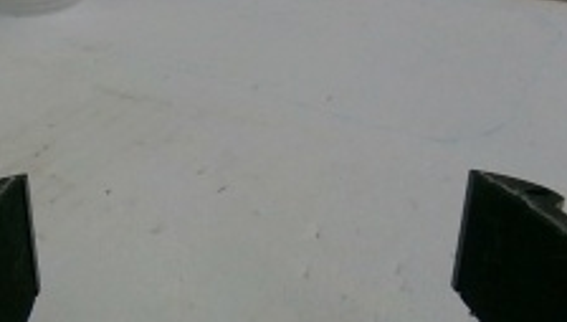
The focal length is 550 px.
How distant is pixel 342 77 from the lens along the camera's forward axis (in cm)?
29.4

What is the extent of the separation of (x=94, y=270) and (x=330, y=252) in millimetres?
78

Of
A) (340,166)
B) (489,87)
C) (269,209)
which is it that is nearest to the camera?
(269,209)

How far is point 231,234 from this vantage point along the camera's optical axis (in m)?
0.191

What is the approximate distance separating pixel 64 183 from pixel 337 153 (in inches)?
4.44

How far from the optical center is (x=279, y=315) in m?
0.163

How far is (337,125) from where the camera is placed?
0.254 meters

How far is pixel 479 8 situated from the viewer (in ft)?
1.242

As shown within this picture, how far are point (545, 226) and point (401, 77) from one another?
0.718 feet

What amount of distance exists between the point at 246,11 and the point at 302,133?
164mm

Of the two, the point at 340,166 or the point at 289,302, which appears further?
the point at 340,166

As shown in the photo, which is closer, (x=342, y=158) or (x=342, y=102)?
(x=342, y=158)

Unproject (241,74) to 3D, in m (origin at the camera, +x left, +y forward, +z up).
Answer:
(0.023, 0.297, 0.046)

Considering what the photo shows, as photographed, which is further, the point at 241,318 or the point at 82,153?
the point at 82,153

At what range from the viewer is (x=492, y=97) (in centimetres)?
27.9

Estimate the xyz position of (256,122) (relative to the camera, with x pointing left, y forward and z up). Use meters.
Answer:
(0.013, 0.255, 0.017)

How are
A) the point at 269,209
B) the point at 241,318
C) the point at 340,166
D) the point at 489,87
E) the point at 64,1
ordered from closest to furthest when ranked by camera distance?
the point at 241,318, the point at 269,209, the point at 340,166, the point at 489,87, the point at 64,1

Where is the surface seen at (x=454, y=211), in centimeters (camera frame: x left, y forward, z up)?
(-5.9, 20.7, -1.8)

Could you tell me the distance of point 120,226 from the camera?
0.192m

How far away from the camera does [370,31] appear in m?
0.347

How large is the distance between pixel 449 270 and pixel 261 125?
0.106 m

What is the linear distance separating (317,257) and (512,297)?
97 millimetres

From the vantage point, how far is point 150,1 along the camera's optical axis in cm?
39.9
